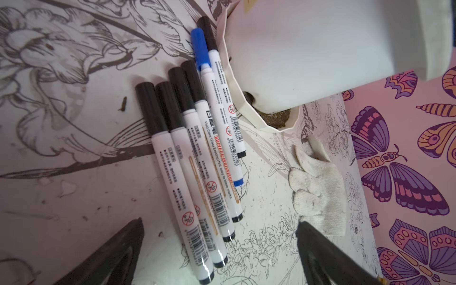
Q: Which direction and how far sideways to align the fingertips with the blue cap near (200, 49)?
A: 1.5cm to the left.
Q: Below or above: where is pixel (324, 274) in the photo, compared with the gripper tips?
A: Below.
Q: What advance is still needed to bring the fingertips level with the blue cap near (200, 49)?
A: Around 11.0cm.
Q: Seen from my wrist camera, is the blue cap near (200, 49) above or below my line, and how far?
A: 9.1cm up.
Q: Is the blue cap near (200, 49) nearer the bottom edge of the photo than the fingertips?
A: No.
